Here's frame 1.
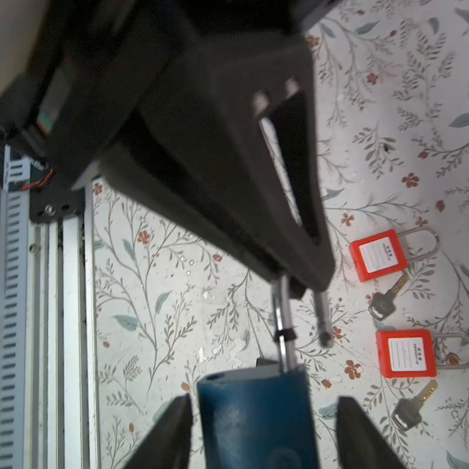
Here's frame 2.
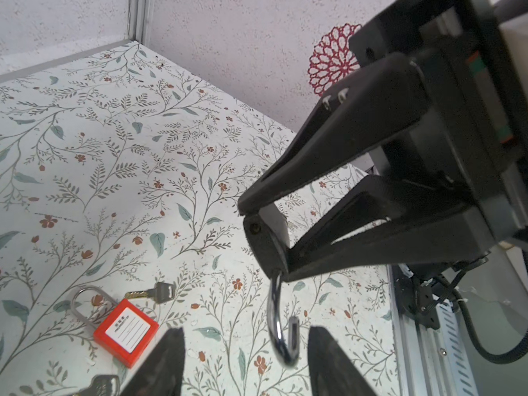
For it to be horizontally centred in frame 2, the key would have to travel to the right.
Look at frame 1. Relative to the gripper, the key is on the right.
